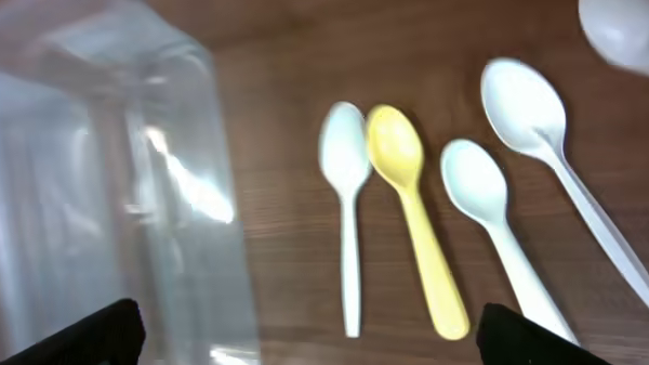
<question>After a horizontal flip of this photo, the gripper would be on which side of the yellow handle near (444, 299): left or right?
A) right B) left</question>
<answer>A) right</answer>
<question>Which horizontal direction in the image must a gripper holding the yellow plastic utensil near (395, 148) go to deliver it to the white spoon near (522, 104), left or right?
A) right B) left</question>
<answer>A) right</answer>
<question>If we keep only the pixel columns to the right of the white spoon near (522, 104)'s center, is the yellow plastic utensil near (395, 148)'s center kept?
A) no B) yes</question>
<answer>A) no</answer>
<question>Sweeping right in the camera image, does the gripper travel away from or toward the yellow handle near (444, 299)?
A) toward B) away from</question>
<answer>A) toward</answer>
